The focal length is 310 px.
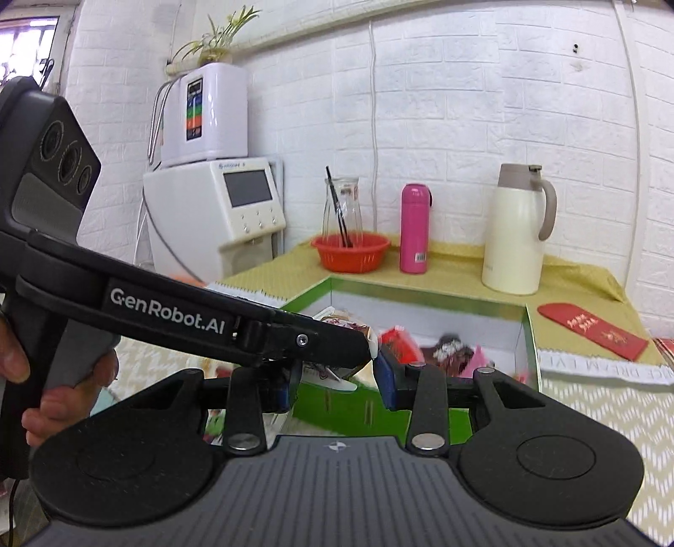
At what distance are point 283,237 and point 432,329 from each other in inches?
25.74

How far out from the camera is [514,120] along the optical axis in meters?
0.559

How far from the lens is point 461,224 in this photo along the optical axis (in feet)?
2.273

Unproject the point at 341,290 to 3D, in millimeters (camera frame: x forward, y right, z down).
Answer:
(452, 4, 24)

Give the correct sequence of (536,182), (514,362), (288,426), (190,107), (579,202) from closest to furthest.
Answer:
(288,426) < (514,362) < (536,182) < (579,202) < (190,107)

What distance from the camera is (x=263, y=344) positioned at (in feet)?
0.261

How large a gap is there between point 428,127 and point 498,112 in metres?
0.174

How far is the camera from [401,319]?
1.378 feet

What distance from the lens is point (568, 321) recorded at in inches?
16.48

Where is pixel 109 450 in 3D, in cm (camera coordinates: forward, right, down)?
(4.1, -4.4, 3.4)

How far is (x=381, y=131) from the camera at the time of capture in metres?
0.720

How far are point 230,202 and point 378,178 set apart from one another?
1.238 feet

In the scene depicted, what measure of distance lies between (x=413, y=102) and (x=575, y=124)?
39.4 centimetres

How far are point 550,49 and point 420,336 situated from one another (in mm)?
704

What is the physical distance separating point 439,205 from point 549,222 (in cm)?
28.5

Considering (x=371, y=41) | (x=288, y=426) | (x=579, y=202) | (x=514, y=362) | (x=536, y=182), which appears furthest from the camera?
(x=371, y=41)

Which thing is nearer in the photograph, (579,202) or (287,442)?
(287,442)

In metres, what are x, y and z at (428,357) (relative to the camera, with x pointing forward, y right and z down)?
(0.327, 0.099, 0.091)

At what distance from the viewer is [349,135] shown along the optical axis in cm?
76.5

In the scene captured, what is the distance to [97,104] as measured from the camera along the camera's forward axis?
2.315ft

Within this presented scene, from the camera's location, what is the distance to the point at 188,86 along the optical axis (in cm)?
70.3

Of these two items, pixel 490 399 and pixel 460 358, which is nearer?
pixel 490 399

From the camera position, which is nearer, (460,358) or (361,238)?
(460,358)
